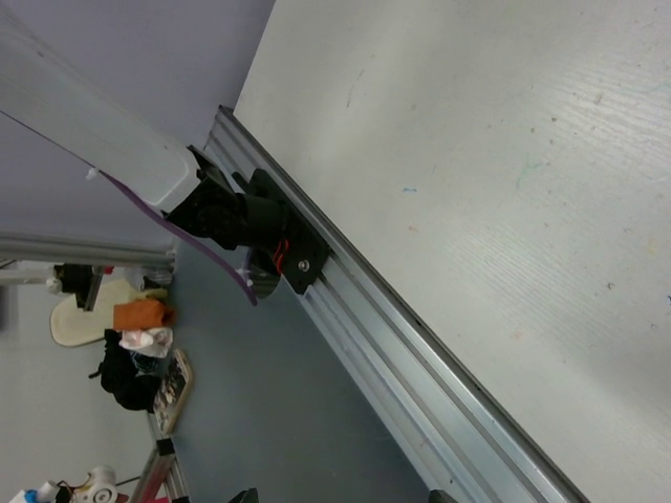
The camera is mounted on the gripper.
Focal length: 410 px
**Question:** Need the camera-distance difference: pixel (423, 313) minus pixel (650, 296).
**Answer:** 11.5 cm.

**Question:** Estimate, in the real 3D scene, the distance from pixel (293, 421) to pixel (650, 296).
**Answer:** 35.7 cm.

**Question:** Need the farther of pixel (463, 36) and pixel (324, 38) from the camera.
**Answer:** Pixel (324, 38).

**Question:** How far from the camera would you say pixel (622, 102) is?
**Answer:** 23.8 cm.

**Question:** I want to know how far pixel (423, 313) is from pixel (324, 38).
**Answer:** 28.9 cm.

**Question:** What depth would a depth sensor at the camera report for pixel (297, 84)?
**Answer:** 45.4 cm.

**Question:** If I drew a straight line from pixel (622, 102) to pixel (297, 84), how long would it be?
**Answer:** 32.1 cm.

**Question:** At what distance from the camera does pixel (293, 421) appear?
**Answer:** 45.5 cm.

